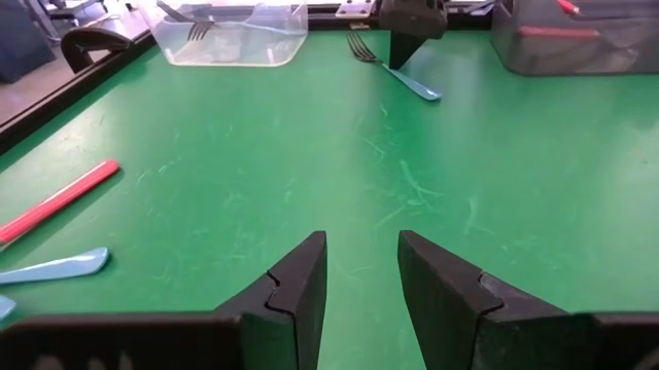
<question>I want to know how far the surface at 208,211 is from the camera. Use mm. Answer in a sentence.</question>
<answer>The surface at 208,211 is at a depth of 255 mm.</answer>
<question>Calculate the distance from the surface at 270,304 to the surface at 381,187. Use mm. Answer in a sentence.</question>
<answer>As the crow flies, the surface at 270,304 to the surface at 381,187 is 205 mm.</answer>
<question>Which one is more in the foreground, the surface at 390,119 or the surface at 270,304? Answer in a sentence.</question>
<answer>Checking the surface at 390,119 against the surface at 270,304, the one with less depth is the surface at 270,304.</answer>
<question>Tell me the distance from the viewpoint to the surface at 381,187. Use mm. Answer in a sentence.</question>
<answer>The depth of the surface at 381,187 is 259 mm.</answer>
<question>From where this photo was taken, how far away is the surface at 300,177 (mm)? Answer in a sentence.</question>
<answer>From the viewpoint of this photo, the surface at 300,177 is 275 mm away.</answer>
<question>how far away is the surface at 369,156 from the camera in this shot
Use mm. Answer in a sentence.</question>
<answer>The depth at the surface at 369,156 is 287 mm.</answer>
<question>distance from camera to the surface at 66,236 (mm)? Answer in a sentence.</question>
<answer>The surface at 66,236 lies at roughly 247 mm from the camera.</answer>
